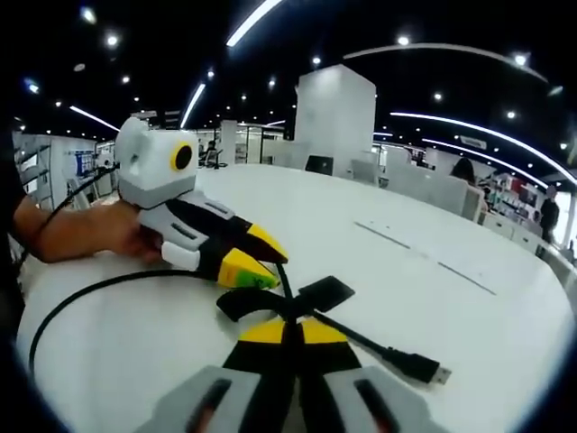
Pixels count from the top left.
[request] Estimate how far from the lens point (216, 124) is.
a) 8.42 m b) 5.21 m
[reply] b
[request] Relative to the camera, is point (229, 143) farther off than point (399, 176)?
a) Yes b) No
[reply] a
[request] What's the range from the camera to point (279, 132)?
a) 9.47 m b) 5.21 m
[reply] b
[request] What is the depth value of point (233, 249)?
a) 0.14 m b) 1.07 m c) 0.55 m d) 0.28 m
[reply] a
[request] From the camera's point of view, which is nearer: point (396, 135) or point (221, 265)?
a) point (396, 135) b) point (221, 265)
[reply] b
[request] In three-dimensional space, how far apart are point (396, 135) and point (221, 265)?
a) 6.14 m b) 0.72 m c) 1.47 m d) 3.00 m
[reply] a
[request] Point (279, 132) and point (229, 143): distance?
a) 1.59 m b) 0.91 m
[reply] a
